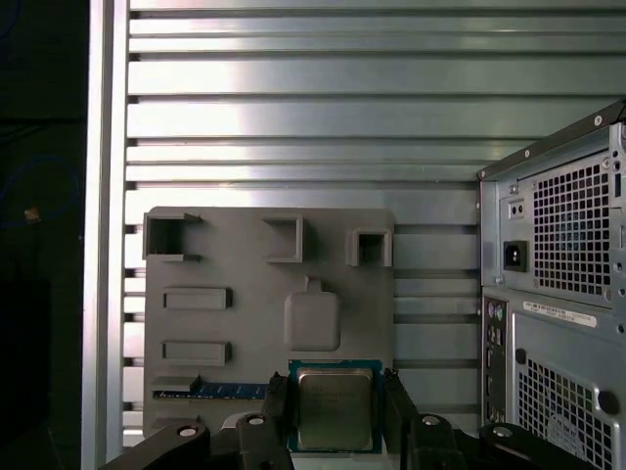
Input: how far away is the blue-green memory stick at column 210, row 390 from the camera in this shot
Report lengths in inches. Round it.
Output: Maybe 13 in.
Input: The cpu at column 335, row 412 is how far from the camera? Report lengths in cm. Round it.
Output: It's about 15 cm away.
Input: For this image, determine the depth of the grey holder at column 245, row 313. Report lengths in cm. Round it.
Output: 34 cm from the camera.
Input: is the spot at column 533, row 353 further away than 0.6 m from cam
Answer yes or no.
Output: No.
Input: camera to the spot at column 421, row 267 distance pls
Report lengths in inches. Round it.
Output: That's 14 in.
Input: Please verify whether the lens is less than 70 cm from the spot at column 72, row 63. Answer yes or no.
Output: No.
